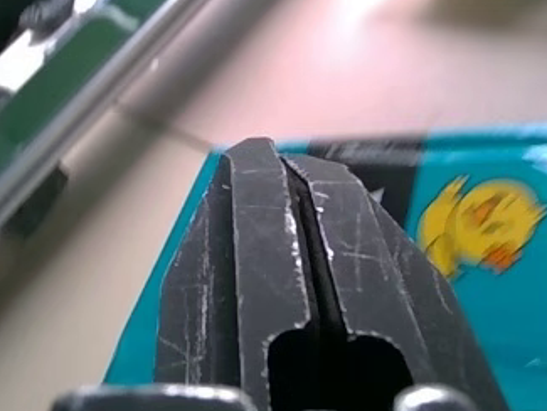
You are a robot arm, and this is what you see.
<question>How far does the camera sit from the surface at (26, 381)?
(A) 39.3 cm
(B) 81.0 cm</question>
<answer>(A)</answer>
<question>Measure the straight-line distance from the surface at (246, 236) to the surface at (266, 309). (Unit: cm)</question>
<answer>1.0 cm</answer>
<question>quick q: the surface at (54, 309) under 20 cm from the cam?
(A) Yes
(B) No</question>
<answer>(B)</answer>
